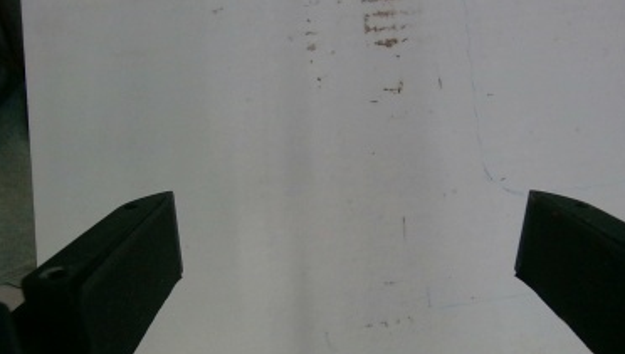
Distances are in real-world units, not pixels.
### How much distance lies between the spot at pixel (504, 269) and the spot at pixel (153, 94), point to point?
They're about 10.8 inches apart.

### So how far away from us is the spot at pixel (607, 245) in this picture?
That's 2.6 inches.

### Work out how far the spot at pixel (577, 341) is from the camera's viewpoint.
I'd estimate 10.4 inches.

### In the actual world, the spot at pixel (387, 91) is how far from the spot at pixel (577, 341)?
Close to 9.1 inches.

